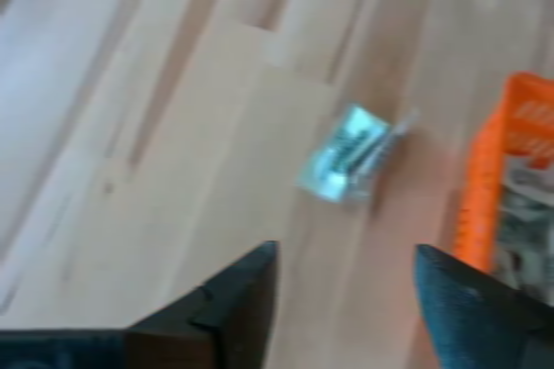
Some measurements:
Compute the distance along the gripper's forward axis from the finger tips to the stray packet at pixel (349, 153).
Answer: 0.111 metres.
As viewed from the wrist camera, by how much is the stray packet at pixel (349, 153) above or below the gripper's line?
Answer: Up 0.010 metres.
